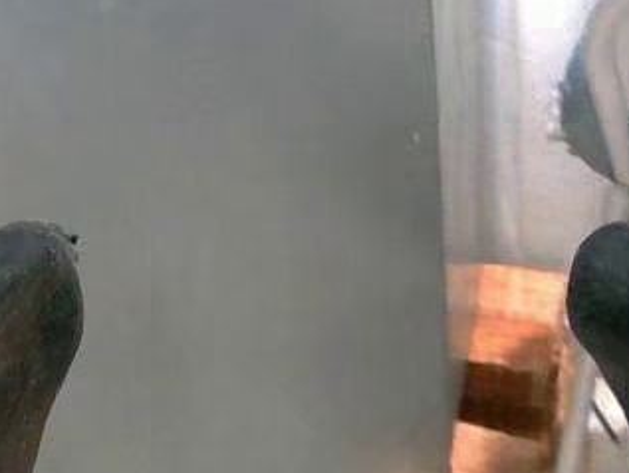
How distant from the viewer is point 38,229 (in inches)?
3.66

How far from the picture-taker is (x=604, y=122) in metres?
0.628

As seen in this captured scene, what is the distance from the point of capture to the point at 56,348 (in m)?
0.094

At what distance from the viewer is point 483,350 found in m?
0.958

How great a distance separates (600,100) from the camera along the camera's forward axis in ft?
1.955
